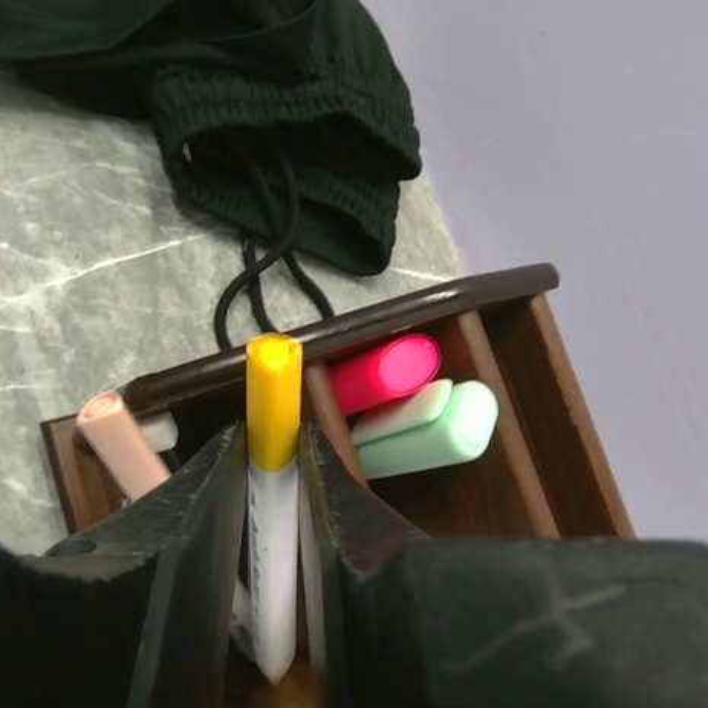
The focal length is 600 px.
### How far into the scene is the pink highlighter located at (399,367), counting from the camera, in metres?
about 0.170 metres

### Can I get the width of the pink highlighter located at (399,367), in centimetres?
about 1.5 centimetres

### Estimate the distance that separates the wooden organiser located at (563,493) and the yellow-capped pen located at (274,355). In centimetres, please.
about 11.7 centimetres

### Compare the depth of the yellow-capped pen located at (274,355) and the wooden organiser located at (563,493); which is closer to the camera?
the yellow-capped pen

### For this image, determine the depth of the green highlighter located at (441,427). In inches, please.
about 6.3 inches

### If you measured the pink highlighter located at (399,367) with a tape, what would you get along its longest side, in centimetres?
about 3.3 centimetres

